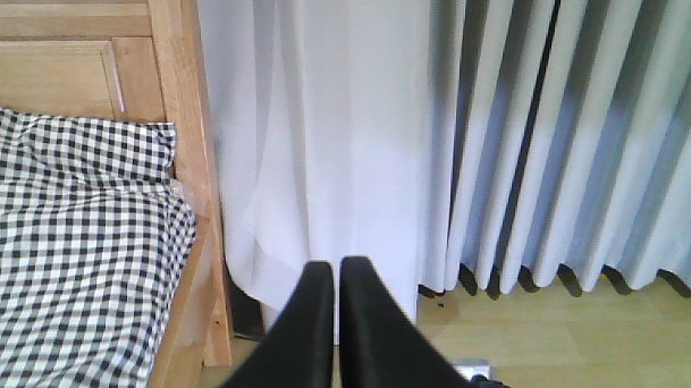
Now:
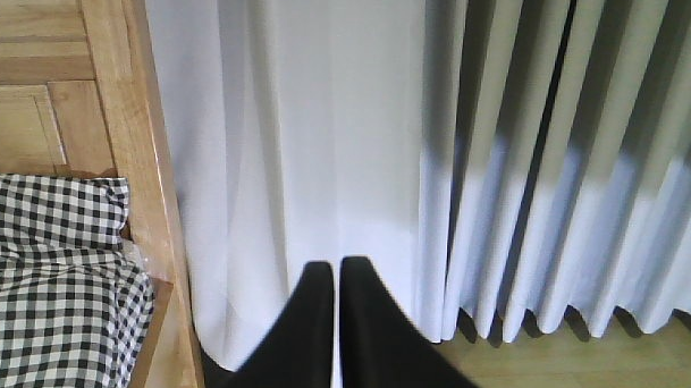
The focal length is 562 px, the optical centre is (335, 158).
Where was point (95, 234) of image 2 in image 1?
[148, 169]
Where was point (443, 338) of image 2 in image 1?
[445, 288]
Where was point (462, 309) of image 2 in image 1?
[463, 264]
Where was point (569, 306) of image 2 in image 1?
[561, 265]
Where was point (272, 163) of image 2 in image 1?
[297, 116]
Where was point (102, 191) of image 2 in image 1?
[154, 133]
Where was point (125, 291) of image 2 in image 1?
[173, 215]
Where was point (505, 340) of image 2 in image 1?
[502, 292]
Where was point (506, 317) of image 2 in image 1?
[503, 270]
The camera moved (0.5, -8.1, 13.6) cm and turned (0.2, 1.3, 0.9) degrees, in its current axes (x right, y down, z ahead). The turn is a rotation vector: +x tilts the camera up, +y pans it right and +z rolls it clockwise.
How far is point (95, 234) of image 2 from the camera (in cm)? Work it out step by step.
Match in image 1: (148, 169)
Lens distortion: small
With the camera's turn undone = (148, 169) rotated by (-0.2, -1.3, -0.9) degrees = (134, 174)
Shift in y = 174 - 234 = -60 px
Pixels from centre = 174 - 158 = 16 px
Depth = (focal length · move down - pixels from centre · move ahead) / shift = (562 · (-8.1) - 16 · 13.6) / (-60) = (-4552.2 - 217.6) / (-60) = -4769.8 / (-60) = 79.5 cm
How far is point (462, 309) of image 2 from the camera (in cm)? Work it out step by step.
Match in image 1: (463, 264)
Lens distortion: small
With the camera's turn undone = (463, 264) rotated by (-0.2, -1.3, -0.9) degrees = (451, 264)
Shift in y = 264 - 309 = -45 px
Pixels from centre = 264 - 158 = 106 px
Depth = (focal length · move down - pixels from centre · move ahead) / shift = (562 · (-8.1) - 106 · 13.6) / (-45) = (-4552.2 - 1441.6) / (-45) = -5993.8 / (-45) = 133.2 cm
